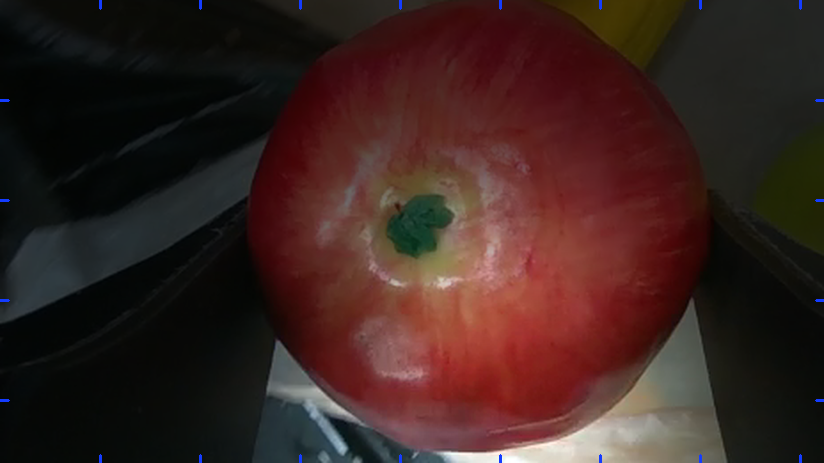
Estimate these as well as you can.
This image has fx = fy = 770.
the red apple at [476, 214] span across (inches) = 2.6
